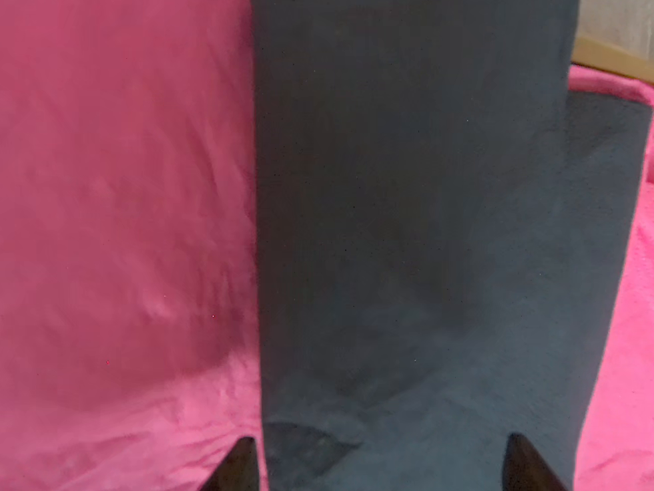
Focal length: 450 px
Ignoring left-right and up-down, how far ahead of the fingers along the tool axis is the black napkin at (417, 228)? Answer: Still 0.028 m.
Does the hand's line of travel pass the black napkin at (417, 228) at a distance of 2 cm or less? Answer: No
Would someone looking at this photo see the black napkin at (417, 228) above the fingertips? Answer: Yes.
